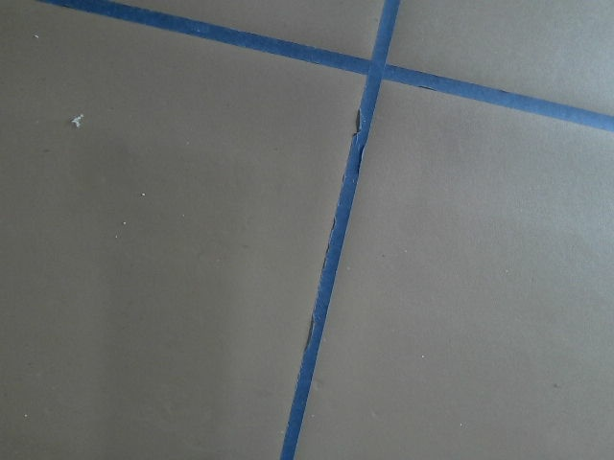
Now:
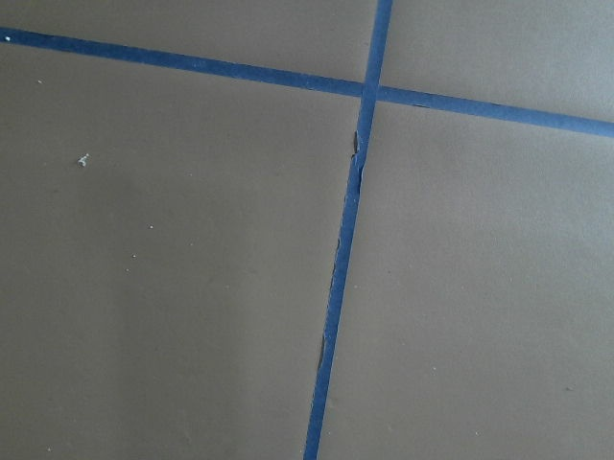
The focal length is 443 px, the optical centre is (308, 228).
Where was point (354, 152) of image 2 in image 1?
[356, 131]
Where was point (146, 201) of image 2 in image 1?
[139, 167]
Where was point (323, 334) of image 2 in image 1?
[313, 315]
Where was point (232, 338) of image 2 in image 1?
[220, 314]
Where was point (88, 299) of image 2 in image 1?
[74, 264]
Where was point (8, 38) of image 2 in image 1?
out of view
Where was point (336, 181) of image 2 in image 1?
[335, 159]
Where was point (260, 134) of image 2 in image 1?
[261, 106]
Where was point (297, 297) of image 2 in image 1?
[289, 276]
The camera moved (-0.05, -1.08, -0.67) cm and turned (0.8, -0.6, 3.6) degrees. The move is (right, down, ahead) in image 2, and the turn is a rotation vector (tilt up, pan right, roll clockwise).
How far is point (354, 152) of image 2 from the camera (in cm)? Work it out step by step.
Match in image 1: (356, 131)
Lens distortion: small
Without the rotation = (356, 131) rotated by (-0.8, 0.6, -3.6) degrees = (355, 134)
Parallax in y = 134 − 152 = -18 px
Pixels from centre = 134 − 228 = -94 px
Depth = (focal length × move down − pixels from centre × move ahead) / parallax = (443 × (-1.08) − (-94) × (-0.67)) / (-18) = (-478.44 − 62.98) / (-18) = -541.42 / (-18) = 30.1 cm
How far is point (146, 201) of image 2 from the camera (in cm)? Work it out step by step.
Match in image 1: (139, 167)
Lens distortion: small
Without the rotation = (139, 167) rotated by (-0.8, 0.6, -3.6) degrees = (141, 184)
Parallax in y = 184 − 201 = -17 px
Pixels from centre = 184 − 228 = -44 px
Depth = (focal length × move down − pixels from centre × move ahead) / parallax = (443 × (-1.08) − (-44) × (-0.67)) / (-17) = (-478.44 − 29.48) / (-17) = -507.92 / (-17) = 29.9 cm
